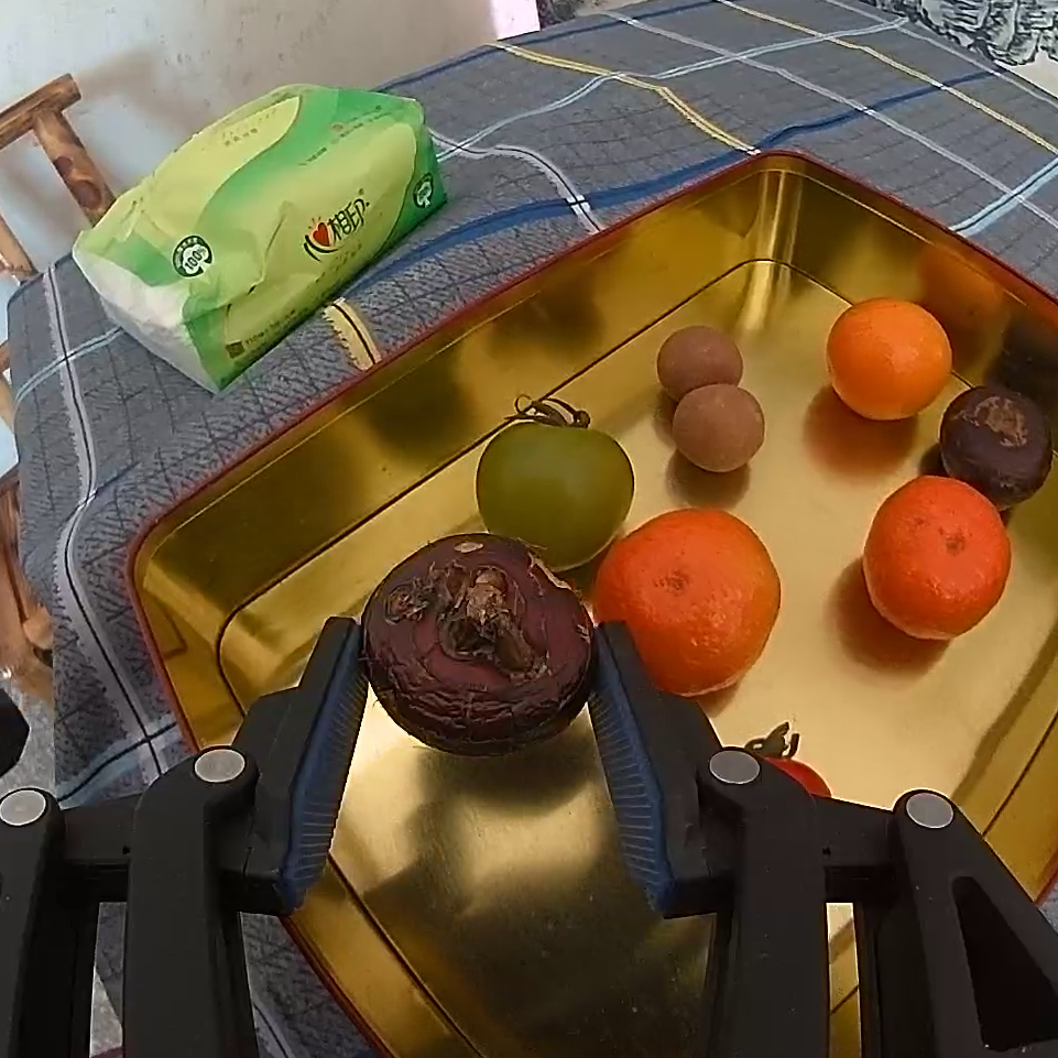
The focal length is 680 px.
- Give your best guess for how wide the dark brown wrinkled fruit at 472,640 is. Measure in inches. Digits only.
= 1.6
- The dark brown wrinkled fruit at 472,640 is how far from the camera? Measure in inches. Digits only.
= 4.2
